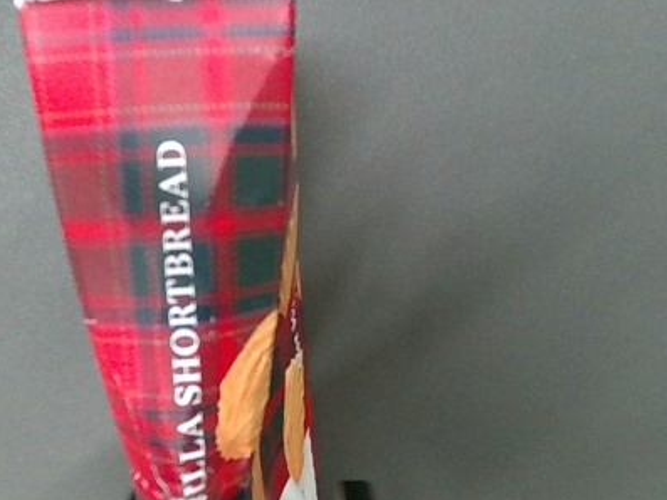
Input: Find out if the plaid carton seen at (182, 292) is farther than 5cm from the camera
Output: yep
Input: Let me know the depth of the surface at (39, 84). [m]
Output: The depth is 0.084m.
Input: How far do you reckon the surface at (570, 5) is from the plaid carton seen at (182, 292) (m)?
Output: Somewhere around 0.171m.
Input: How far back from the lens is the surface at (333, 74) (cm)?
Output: I'd say 20.2cm.
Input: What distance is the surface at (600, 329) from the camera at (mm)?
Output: Its depth is about 233mm.
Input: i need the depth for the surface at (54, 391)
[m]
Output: 0.208m from the camera.
